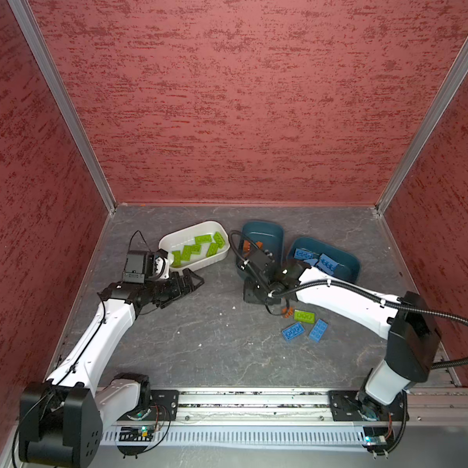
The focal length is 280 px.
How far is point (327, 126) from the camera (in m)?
0.99
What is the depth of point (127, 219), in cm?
119.3
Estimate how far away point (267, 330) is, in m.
0.89
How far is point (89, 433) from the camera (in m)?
0.41
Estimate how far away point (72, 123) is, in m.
0.97
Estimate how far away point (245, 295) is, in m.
0.74
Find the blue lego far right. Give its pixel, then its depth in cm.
(319, 329), 87.5 cm
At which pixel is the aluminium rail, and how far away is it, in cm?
(197, 407), 76.5 cm
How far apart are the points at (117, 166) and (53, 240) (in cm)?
39.3
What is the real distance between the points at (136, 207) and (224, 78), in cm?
66.0
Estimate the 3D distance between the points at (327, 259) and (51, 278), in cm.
91.4
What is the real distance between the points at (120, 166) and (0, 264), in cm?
57.4
